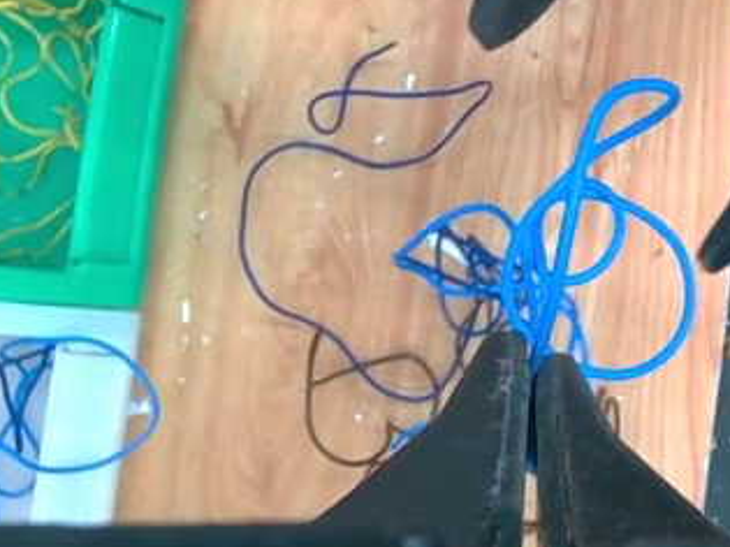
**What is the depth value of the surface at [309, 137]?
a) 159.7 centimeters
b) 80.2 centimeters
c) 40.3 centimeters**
c

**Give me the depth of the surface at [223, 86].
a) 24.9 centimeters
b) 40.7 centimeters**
b

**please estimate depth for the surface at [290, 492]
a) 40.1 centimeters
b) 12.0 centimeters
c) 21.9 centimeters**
a

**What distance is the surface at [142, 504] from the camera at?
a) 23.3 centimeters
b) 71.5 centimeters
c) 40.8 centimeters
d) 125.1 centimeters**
c

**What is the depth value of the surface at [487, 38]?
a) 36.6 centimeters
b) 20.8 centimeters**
b

